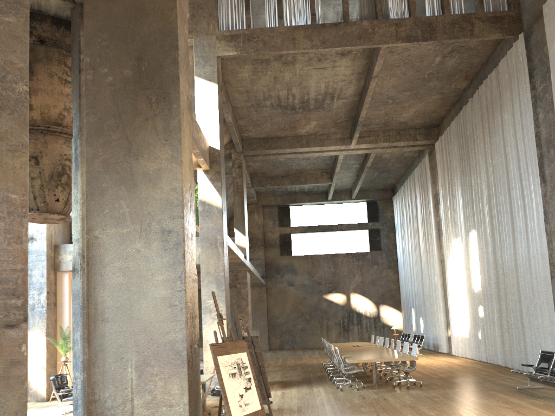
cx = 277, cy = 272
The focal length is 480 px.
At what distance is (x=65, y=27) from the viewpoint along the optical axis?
710cm

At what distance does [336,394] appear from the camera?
36.0ft

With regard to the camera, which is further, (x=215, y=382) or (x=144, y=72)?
(x=215, y=382)

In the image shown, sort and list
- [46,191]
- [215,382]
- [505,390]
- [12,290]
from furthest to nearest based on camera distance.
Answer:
[215,382] → [505,390] → [46,191] → [12,290]

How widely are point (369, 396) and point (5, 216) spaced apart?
8.11m

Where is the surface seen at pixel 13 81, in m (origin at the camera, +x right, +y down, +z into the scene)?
(-2.62, -1.89, 4.73)

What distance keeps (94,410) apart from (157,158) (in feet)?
9.16

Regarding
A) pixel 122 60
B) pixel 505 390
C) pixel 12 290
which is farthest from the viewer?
pixel 505 390

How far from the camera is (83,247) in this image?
20.8ft

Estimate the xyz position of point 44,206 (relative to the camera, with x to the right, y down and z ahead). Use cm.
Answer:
(-382, -108, 779)

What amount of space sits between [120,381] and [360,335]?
2429cm

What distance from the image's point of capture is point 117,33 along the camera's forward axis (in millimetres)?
5424

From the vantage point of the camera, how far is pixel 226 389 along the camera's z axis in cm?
496

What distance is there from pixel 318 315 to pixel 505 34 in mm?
18693

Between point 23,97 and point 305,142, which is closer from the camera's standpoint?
point 23,97

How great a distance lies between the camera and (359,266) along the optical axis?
28.7 meters

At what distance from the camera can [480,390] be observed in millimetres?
10532

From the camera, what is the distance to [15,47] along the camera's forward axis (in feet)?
15.7

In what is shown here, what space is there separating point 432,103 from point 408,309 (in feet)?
38.6

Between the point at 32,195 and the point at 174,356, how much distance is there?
4463 mm

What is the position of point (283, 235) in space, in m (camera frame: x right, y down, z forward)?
(0.38, -2.23, 29.05)

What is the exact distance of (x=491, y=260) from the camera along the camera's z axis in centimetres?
1461
